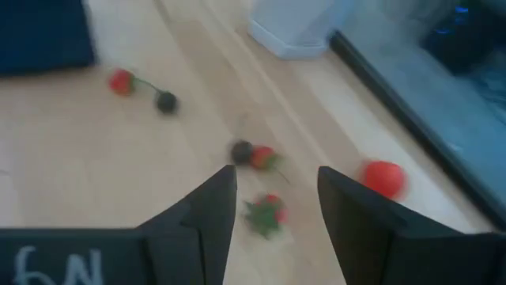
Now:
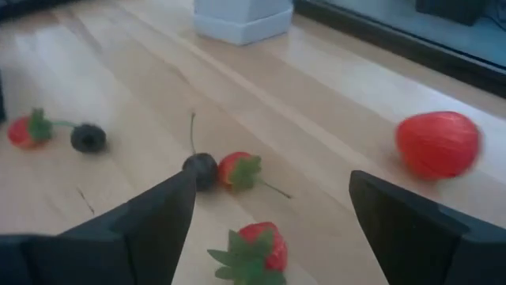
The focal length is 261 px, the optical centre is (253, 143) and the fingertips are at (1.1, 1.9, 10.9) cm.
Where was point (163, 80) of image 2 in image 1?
[218, 69]
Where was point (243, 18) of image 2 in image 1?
[289, 40]
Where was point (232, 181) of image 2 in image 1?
[259, 166]
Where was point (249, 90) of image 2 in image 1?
[279, 100]
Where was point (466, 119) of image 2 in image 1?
[400, 170]
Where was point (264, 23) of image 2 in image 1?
[303, 50]
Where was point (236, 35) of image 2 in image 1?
[279, 50]
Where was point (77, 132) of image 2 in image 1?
[162, 97]
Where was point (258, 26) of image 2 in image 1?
[298, 51]
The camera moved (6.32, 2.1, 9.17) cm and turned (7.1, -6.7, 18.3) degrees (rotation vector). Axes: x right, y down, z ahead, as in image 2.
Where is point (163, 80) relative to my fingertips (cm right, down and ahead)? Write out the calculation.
In image 1: (218, 69)
Lens distortion: small
Without the rotation = (218, 69) rotated by (-7.1, 6.7, -18.3) degrees = (233, 112)
Parallax in x = 233 - 163 = 70 px
Pixels from centre = 233 - 253 = -20 px
Depth = (focal length * move right - pixels from centre * move ahead) / parallax = (261 * 6.32 - (-20) * 9.17) / 70 = (1649.52 - (-183.4)) / 70 = 1832.92 / 70 = 26.2 cm
Right of the camera = (x - centre x) * depth / focal length = (163 - 253) * 26.2 / 261 = -9.0 cm
Down from the camera = (y - centre y) * depth / focal length = (80 - 143) * 26.2 / 261 = -6.3 cm
From the fingertips = (right, down, depth) - fingertips = (-9.0, -6.3, 26.2) - (1.1, 1.9, 10.9) = (-10.1, -8.2, 15.3) cm
Between the fingers? no
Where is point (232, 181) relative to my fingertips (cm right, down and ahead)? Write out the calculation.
In image 1: (259, 166)
Lens distortion: small
Without the rotation = (259, 166) rotated by (-7.1, 6.7, -18.3) degrees = (302, 191)
Parallax in x = 302 - 232 = 70 px
Pixels from centre = 302 - 253 = 49 px
Depth = (focal length * move right - pixels from centre * move ahead) / parallax = (261 * 6.32 - 49 * 9.17) / 70 = (1649.52 - 449.33) / 70 = 1200.19 / 70 = 17.1 cm
Right of the camera = (x - centre x) * depth / focal length = (232 - 253) * 17.1 / 261 = -1.4 cm
Down from the camera = (y - centre y) * depth / focal length = (181 - 143) * 17.1 / 261 = 2.5 cm
From the fingertips = (right, down, depth) - fingertips = (-1.4, 2.5, 17.1) - (1.1, 1.9, 10.9) = (-2.5, 0.6, 6.2) cm
Between the fingers? no
